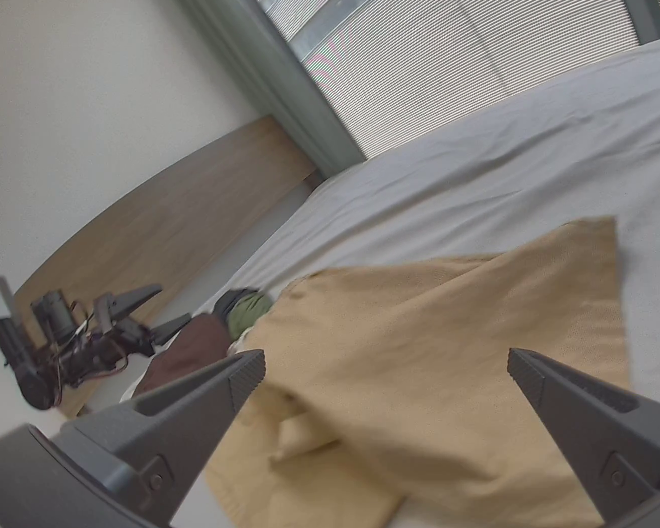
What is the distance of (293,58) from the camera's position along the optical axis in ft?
3.47

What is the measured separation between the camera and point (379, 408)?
0.494ft

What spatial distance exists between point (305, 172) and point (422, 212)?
103.3cm

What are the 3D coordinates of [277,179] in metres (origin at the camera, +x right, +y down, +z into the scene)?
(-0.261, -0.395, 1.218)

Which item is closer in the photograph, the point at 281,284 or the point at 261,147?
the point at 281,284

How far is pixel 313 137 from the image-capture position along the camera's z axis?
120.3 centimetres

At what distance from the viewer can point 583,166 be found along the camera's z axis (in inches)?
8.26

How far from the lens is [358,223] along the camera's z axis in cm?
53.0

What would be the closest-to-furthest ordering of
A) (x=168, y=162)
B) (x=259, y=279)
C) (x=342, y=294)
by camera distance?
(x=342, y=294) < (x=259, y=279) < (x=168, y=162)

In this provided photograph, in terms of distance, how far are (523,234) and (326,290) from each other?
0.28m

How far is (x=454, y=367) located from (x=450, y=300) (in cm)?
5.0

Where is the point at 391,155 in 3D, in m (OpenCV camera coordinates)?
(0.228, -0.416, 0.926)

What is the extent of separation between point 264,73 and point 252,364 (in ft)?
4.48

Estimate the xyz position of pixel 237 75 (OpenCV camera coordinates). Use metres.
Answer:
(-0.536, -0.956, 1.155)

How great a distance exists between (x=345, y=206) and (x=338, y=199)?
0.12 metres

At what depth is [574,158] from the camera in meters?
0.23

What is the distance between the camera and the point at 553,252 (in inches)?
6.25

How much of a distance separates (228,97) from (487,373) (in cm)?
154.0

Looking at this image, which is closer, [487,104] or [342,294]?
[342,294]

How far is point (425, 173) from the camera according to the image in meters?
0.54

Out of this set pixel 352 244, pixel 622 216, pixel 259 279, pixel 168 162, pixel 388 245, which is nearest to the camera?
pixel 622 216

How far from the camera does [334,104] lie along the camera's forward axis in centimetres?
117.0

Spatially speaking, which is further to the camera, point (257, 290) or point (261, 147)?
point (261, 147)
